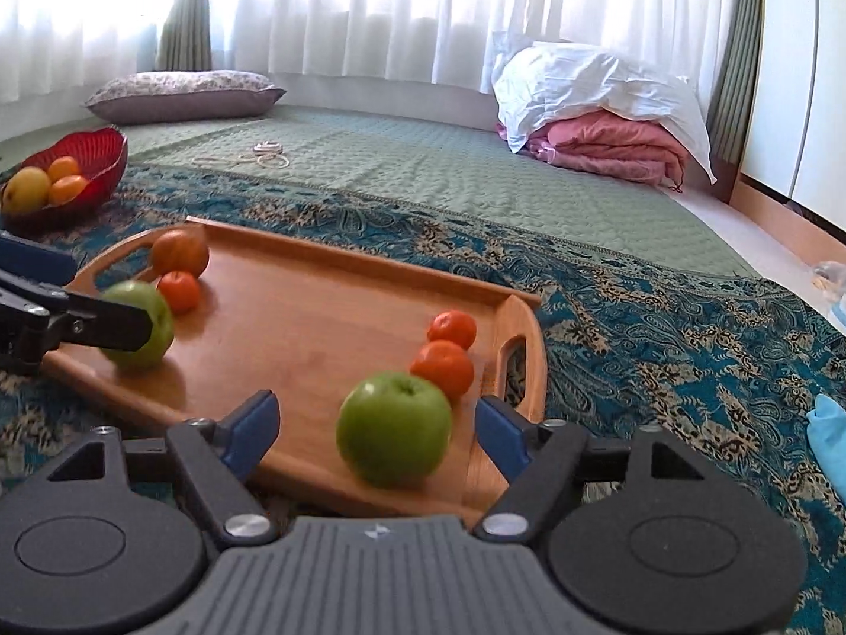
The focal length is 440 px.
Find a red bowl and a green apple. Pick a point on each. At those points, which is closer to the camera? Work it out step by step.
Red bowl: pixel (99, 151), depth ≈ 56.5 cm
Green apple: pixel (395, 421), depth ≈ 19.5 cm
Depths: 19.5 < 56.5
Closer to the camera: green apple
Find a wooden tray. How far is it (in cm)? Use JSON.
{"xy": [299, 319], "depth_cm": 34.4}
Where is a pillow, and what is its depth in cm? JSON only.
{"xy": [145, 98], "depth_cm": 116.8}
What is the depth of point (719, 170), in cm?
123.3
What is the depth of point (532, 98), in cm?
117.1
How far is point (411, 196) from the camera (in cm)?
70.2
